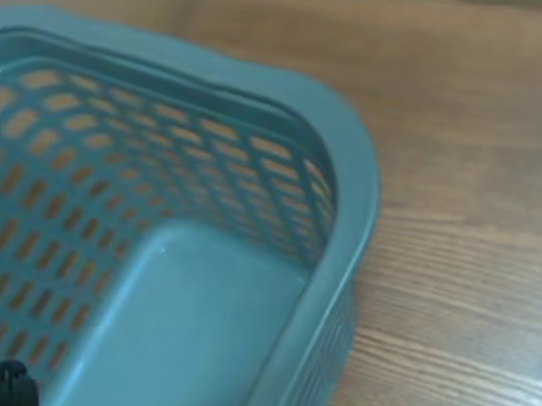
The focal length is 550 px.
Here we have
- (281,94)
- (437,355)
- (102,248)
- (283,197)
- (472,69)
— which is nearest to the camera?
(281,94)

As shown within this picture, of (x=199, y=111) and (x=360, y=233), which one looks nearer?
(x=360, y=233)

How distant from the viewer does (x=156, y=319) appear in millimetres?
526

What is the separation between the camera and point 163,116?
13.63 inches

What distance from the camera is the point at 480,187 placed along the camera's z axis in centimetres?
49.7

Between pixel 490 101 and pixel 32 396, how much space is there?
52.3 cm

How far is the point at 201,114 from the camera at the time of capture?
12.28 inches

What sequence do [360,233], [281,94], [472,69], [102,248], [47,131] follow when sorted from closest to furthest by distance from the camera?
[360,233] → [281,94] → [47,131] → [102,248] → [472,69]

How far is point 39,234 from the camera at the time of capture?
0.44 metres

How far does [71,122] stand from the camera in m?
0.42

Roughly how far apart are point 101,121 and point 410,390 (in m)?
0.33

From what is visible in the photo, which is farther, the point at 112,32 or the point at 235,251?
the point at 235,251

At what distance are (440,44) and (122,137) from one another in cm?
35.5

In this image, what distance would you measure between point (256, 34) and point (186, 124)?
36.1 cm

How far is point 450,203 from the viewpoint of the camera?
0.50m

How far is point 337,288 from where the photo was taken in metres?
0.21

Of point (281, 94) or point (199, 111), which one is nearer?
point (281, 94)

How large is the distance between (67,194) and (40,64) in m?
0.12

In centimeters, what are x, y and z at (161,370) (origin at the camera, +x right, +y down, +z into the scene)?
(-9.7, 15.1, 50.4)

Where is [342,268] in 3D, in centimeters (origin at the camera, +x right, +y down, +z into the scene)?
(2.8, 2.6, 21.2)

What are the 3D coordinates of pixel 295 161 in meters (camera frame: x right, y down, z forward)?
(0.014, -0.023, 0.295)

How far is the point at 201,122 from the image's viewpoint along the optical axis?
1.054 feet

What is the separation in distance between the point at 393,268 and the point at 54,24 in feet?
1.09
